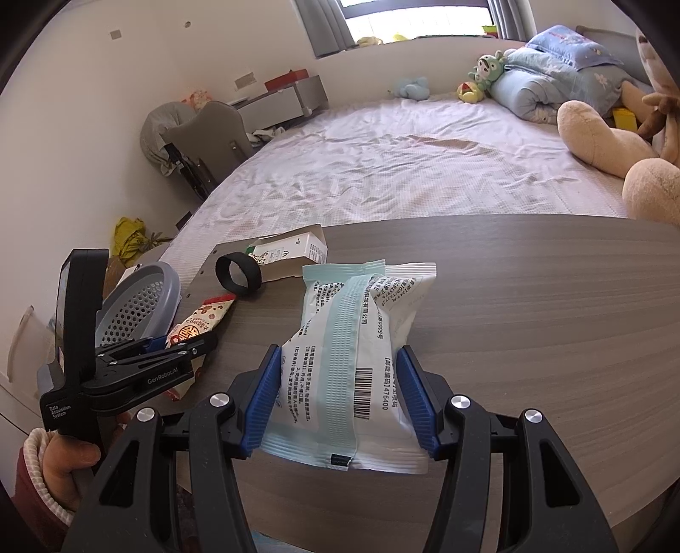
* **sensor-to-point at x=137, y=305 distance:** 40 cm
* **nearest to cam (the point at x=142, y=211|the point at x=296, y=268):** the point at x=296, y=268
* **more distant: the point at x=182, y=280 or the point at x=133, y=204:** the point at x=133, y=204
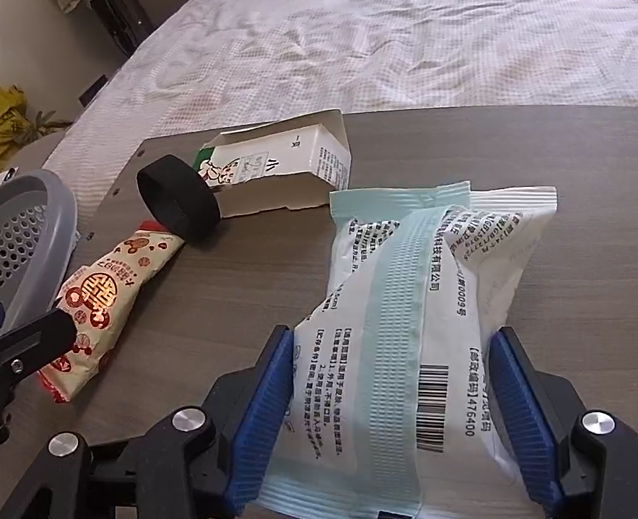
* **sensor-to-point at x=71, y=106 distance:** 148 cm
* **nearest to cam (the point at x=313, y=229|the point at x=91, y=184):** the point at x=313, y=229
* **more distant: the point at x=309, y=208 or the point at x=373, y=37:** the point at x=373, y=37
